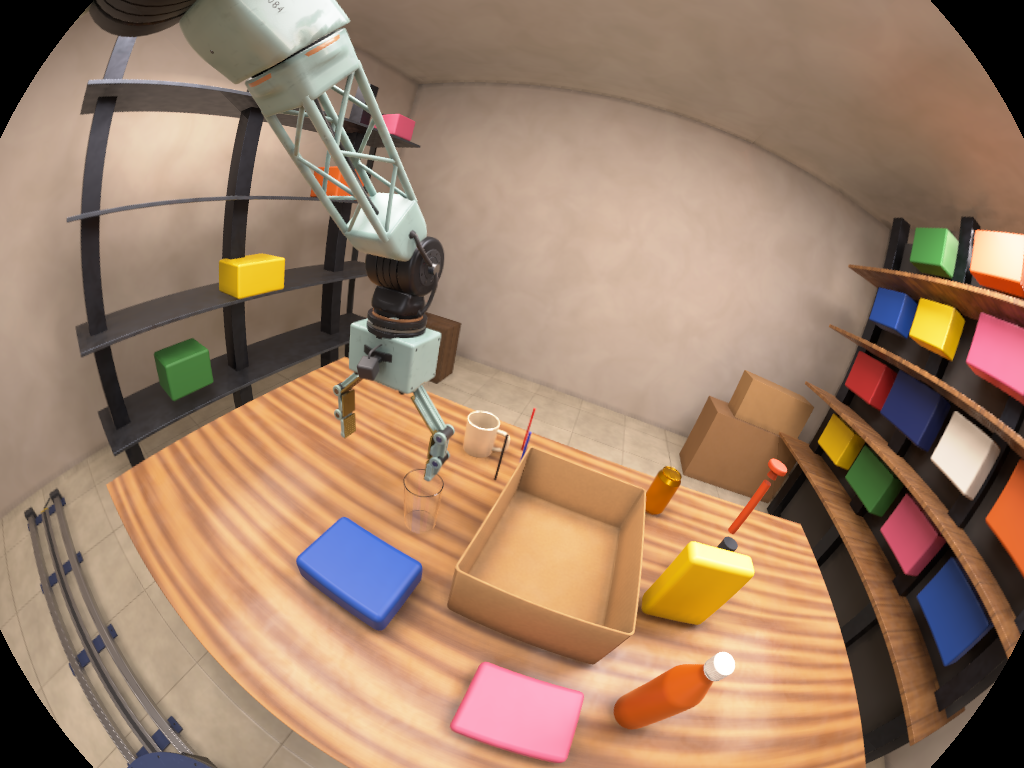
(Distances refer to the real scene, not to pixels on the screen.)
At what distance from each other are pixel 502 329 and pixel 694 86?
2493 millimetres

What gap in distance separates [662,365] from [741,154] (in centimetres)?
191.5

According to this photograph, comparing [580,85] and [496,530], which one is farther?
[580,85]

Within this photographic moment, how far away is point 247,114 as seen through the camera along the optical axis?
794 millimetres

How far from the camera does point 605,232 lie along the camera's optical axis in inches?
95.70

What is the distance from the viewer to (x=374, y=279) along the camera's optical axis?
431 mm

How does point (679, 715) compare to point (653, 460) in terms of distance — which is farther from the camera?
point (653, 460)

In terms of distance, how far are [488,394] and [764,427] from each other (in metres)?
2.112

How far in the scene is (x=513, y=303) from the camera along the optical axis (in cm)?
288.1

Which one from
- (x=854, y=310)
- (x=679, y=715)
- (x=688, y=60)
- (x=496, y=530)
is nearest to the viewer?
(x=679, y=715)

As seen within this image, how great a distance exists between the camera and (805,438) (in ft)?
7.804

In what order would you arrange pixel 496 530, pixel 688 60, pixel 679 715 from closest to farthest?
pixel 679 715 → pixel 496 530 → pixel 688 60

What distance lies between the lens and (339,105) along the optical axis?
1.751 m

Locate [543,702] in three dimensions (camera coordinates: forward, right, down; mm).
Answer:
(317, 42, 428)

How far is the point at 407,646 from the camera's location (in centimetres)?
37.9

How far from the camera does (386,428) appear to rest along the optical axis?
0.835 m

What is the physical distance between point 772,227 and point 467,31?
2.622 metres

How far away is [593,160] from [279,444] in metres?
2.732

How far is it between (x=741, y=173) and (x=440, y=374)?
2912 mm

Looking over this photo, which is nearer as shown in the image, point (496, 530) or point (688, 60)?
point (496, 530)

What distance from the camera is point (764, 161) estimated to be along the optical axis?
176.3 cm

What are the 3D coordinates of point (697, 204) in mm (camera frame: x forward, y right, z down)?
(2109, 1423, -1377)

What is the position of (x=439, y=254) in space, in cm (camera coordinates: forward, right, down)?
(43.8, -9.9, -17.7)
